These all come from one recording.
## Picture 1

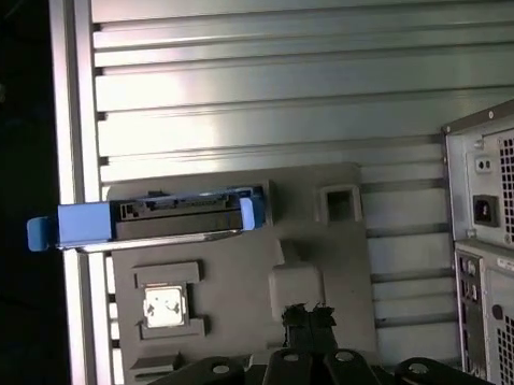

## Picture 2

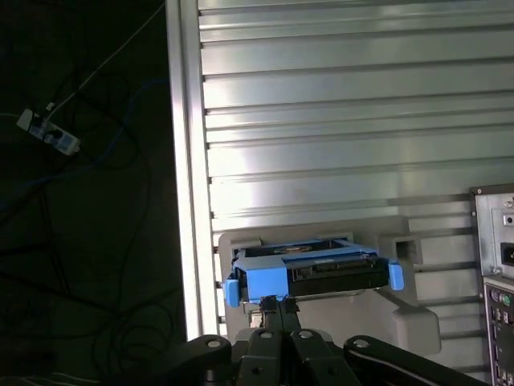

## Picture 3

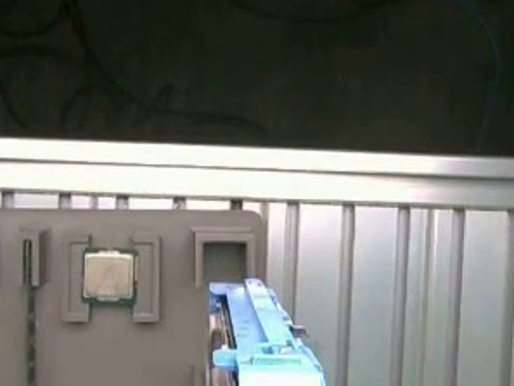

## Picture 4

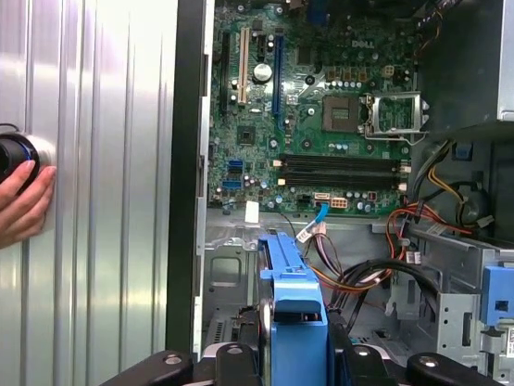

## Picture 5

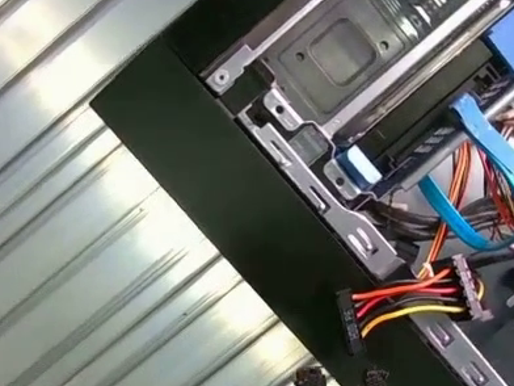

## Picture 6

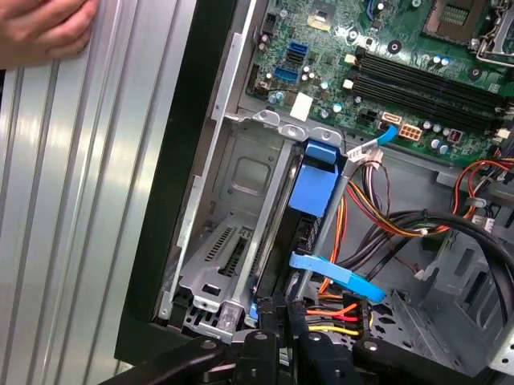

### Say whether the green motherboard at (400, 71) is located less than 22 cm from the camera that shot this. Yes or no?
no

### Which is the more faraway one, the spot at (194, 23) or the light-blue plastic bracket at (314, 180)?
the light-blue plastic bracket at (314, 180)

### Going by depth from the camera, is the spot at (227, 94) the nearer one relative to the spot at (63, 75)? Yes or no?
yes

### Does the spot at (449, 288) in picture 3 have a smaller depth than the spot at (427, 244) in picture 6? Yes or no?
no

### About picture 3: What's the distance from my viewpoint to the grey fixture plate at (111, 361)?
46.7 cm

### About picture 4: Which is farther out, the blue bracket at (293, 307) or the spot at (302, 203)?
the spot at (302, 203)

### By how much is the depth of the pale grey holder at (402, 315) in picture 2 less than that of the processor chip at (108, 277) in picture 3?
23.1 cm

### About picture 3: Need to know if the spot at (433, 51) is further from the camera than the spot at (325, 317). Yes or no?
yes

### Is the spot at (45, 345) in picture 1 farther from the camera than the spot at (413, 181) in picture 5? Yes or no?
yes

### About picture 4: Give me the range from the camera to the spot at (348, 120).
43.0 cm

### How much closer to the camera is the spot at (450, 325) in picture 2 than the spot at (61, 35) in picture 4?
7.9 cm

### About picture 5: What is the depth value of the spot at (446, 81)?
20.1 cm

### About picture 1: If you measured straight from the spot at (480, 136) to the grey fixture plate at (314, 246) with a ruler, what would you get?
16.2 cm

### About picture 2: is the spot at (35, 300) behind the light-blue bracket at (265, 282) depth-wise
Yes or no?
yes

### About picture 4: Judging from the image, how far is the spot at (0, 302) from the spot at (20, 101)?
24.7 cm

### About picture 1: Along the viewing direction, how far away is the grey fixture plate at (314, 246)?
36.6 cm

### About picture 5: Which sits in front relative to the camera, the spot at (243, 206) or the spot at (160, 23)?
the spot at (243, 206)

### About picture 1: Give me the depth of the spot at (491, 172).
31.5 cm

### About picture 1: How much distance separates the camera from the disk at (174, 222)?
22.1 cm

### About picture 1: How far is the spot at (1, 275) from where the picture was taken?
121.5 cm

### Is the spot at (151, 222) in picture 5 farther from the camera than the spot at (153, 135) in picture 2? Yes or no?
no

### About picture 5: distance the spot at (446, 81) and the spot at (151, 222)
23.8 cm

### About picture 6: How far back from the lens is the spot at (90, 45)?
34.4 cm

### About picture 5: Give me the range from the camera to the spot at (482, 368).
19.6 cm

